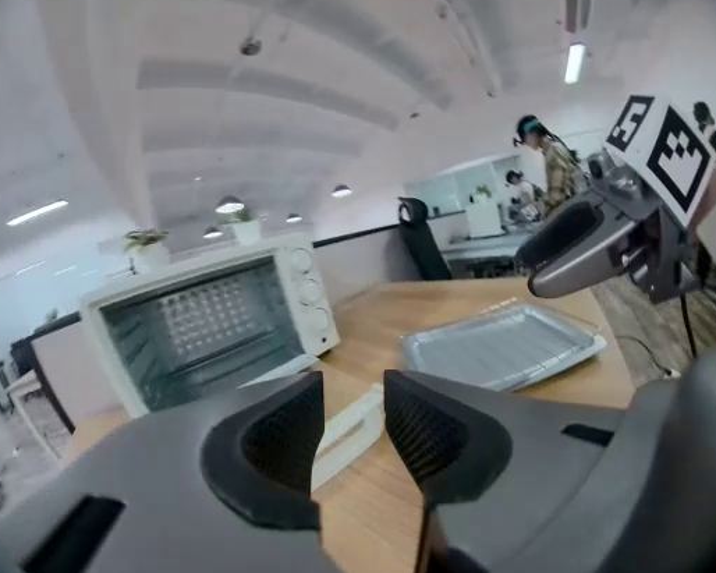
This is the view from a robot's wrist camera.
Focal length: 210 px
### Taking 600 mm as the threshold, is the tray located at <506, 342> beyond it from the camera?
No

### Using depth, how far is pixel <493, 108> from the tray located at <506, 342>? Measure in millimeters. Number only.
5485

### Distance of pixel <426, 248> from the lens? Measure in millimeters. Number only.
1114

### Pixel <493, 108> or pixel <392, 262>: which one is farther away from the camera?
pixel <493, 108>

